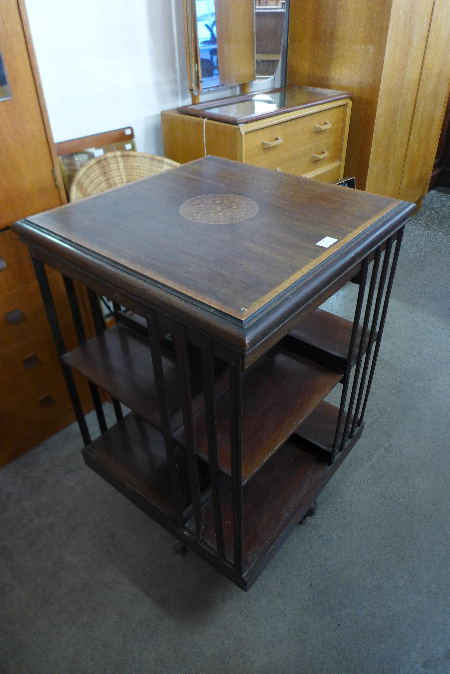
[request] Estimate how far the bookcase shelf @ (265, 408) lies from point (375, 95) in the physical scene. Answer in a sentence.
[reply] From point (375, 95) to the bookcase shelf @ (265, 408) it is 176 centimetres.
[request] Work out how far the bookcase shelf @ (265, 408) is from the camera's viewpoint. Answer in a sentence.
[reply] From where the picture was taken, the bookcase shelf @ (265, 408) is about 148 centimetres away.
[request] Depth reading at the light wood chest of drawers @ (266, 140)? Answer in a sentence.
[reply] Measured from the camera, the light wood chest of drawers @ (266, 140) is 230 centimetres away.
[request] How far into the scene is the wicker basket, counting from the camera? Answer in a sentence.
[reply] The distance from the camera to the wicker basket is 193 centimetres.
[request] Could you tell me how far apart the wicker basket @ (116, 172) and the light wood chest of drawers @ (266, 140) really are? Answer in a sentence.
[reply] The segment joining the wicker basket @ (116, 172) and the light wood chest of drawers @ (266, 140) has a length of 64 centimetres.
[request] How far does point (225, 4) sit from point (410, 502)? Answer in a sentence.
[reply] The actual distance between point (410, 502) and point (225, 4) is close to 183 centimetres.
